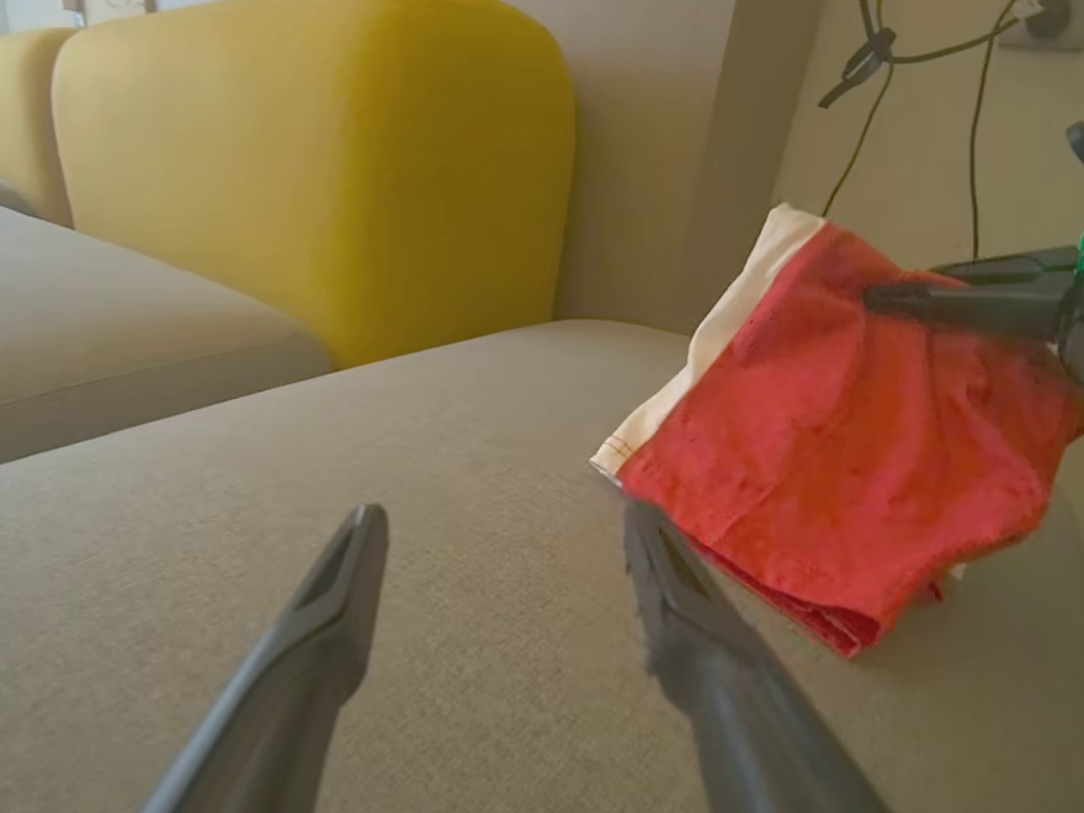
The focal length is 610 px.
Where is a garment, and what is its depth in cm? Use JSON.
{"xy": [822, 445], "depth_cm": 26.3}
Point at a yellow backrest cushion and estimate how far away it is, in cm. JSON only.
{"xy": [304, 159], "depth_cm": 64.5}
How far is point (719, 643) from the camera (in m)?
0.074
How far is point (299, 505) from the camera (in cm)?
27.2
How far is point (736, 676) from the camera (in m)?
0.069
